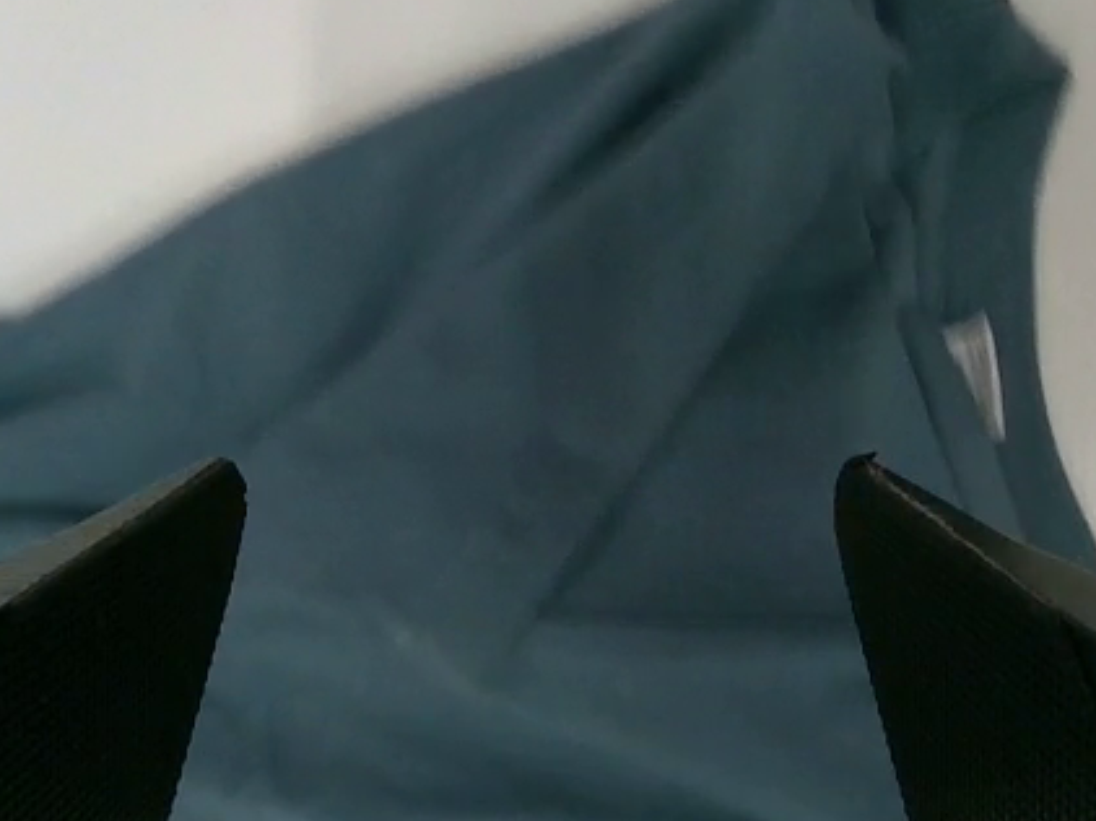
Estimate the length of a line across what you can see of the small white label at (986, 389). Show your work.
True size ≈ 3.1 cm
Opposite edges: (963, 321), (1003, 439)
Size in the image = √((1003 − 963)² + (439 − 321)²) = 125 px
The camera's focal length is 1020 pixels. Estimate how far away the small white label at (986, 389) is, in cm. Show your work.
Distance from the camera = focal length × true size ÷ size in the image = 1020 × 3.1 ÷ 125 = 25.3 cm
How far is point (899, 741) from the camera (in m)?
0.123
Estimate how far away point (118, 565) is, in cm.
10.8
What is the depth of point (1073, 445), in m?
0.251
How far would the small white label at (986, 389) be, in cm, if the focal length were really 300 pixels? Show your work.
Distance from the camera = focal length × true size ÷ size in the image = 300 × 3.1 ÷ 125 = 7.4 cm
